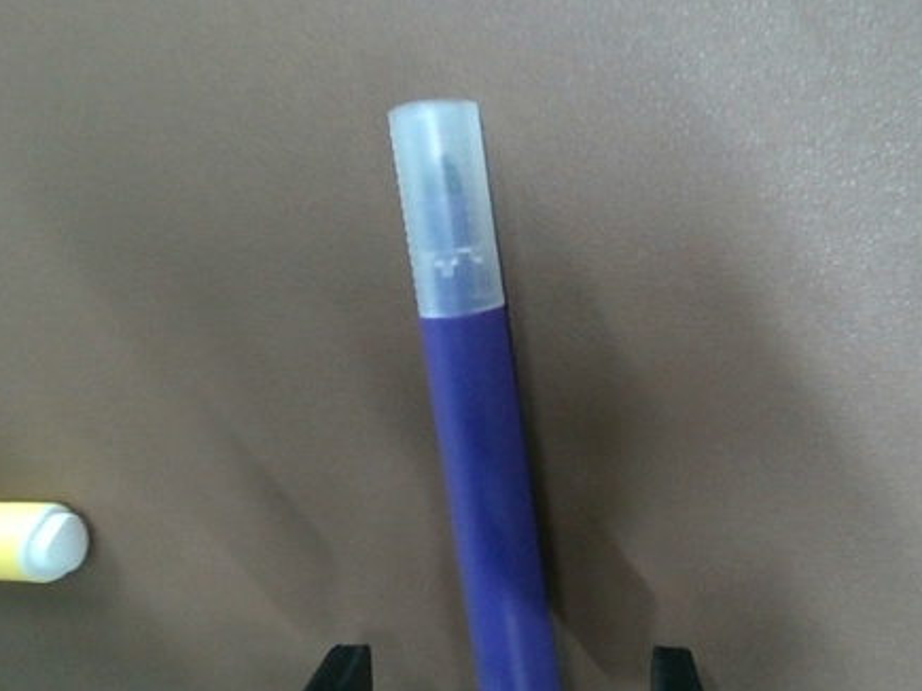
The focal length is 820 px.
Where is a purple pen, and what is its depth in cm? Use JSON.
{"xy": [437, 136], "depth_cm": 13.5}
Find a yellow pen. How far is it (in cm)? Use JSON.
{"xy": [28, 541], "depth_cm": 15.8}
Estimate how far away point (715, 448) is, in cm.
14.8
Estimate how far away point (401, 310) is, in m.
0.150
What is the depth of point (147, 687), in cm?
17.3
